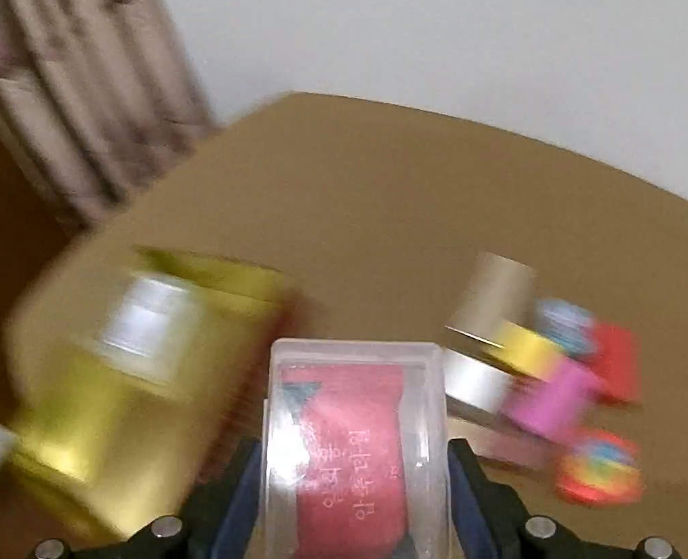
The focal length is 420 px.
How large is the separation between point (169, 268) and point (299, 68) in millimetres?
481

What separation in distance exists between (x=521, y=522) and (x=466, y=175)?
1.206ft

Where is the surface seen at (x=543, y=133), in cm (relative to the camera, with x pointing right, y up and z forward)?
(24.6, 19.0, 46.0)

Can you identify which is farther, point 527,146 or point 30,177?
point 30,177

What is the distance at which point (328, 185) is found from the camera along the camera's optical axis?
425 mm

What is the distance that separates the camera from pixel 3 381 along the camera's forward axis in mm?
815

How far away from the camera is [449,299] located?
11.84 inches

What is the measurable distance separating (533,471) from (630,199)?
0.284 m

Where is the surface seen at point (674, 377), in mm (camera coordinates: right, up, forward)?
(229, -60, 217)

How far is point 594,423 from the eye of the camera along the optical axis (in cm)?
21.5

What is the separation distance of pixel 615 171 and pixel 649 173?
0.260 ft

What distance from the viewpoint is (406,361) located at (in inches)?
4.64

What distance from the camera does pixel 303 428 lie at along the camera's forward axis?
106mm

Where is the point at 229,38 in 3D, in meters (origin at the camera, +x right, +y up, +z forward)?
(-0.222, 0.474, 0.694)

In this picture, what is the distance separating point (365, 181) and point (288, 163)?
0.108 meters

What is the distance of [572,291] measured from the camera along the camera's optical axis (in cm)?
28.1

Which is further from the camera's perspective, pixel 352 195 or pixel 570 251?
pixel 352 195

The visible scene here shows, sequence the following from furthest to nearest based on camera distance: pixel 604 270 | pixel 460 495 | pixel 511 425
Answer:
1. pixel 604 270
2. pixel 511 425
3. pixel 460 495

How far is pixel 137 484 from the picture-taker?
0.813ft

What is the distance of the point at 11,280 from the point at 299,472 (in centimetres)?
106.2

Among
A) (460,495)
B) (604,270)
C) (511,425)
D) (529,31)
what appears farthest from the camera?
(529,31)

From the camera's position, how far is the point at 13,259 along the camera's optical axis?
78.2cm

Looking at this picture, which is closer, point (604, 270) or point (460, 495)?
point (460, 495)
